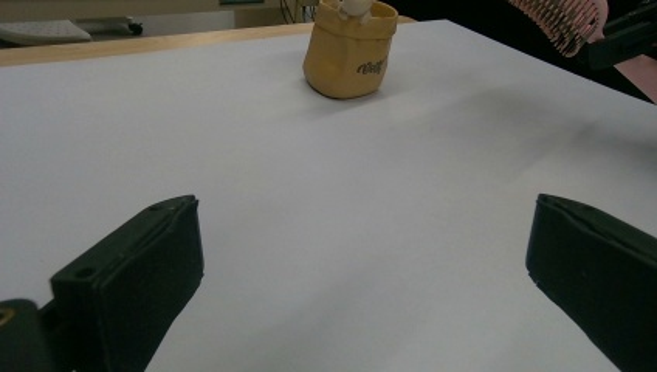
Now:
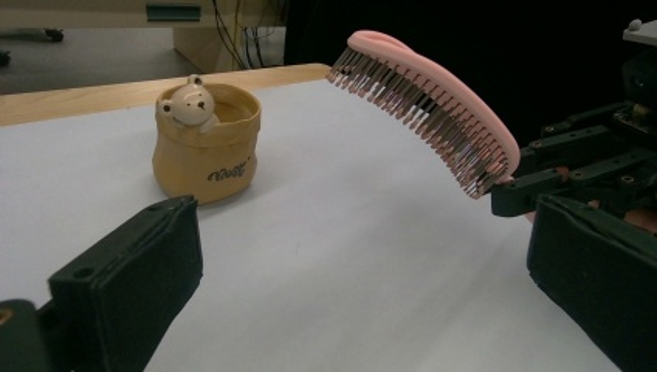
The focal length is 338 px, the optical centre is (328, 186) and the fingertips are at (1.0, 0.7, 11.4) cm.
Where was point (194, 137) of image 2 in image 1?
[354, 28]
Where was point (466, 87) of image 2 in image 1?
out of view
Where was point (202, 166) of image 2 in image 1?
[355, 58]
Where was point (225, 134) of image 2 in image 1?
[376, 27]
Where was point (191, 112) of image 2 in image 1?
[359, 0]
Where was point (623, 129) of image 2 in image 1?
out of view
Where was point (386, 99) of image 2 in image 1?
out of view
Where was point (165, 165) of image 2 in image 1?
[320, 62]
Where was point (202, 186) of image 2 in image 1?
[351, 78]
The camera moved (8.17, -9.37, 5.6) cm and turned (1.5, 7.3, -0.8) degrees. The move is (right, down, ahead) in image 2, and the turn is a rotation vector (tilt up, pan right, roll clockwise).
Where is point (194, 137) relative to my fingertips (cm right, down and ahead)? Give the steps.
Same point in image 1: (354, 28)
Lens distortion: small
With the camera's turn undone = (354, 28) rotated by (-1.5, -7.3, 0.8) degrees = (313, 39)
Disparity in x = 313 - 194 = 119 px
Pixels from centre = 313 - 328 = -15 px
Depth = (focal length · move right - pixels from centre · move ahead) / disparity = (338 · 8.17 - (-15) · 5.6) / 119 = (2761.46 - (-84)) / 119 = 2845.46 / 119 = 23.9 cm
Right of the camera = (x - centre x) · depth / focal length = (194 - 328) · 23.9 / 338 = -9.5 cm
Down from the camera = (y - centre y) · depth / focal length = (137 - 186) · 23.9 / 338 = -3.5 cm
Offset = (right, down, depth) - fingertips = (-9.5, -3.5, 23.9) - (1.0, 0.7, 11.4) = (-10.5, -4.2, 12.5) cm
Between the fingers? no
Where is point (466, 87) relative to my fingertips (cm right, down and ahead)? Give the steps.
Same point in image 1: out of view, so can't triangulate
Depth ≈ 14.7 cm
Right of the camera = (x - centre x) · depth / focal length = (466 - 328) · 14.7 / 338 = 6.0 cm
Down from the camera = (y - centre y) · depth / focal length = (87 - 186) · 14.7 / 338 = -4.3 cm
Offset = (right, down, depth) - fingertips = (6.0, -4.3, 14.7) - (1.0, 0.7, 11.4) = (5.0, -5.0, 3.3) cm
Between the fingers? no
